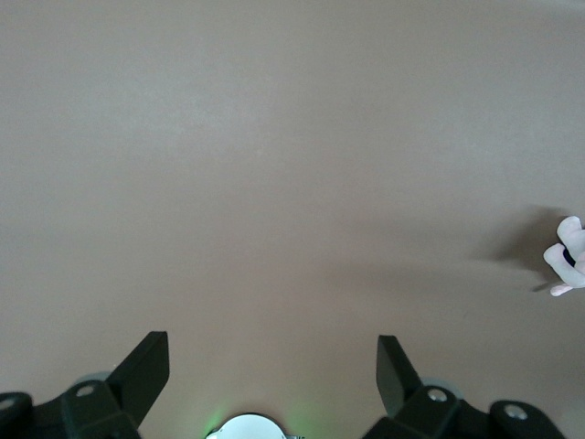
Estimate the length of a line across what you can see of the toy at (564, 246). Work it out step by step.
Actual size ≈ 13.0 cm
Edge pixels: (564, 219), (564, 292)
Apparent size = 292 - 219 = 73 px
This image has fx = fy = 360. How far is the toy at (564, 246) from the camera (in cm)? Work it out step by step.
Depth = focal length × actual size / apparent size = 360 × 13.0 / 73 = 64.1 cm
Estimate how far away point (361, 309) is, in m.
0.659
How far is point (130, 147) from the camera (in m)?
0.621
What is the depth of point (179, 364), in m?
0.688
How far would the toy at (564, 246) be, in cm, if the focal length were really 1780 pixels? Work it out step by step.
Depth = focal length × actual size / apparent size = 1780 × 13.0 / 73 = 317.0 cm
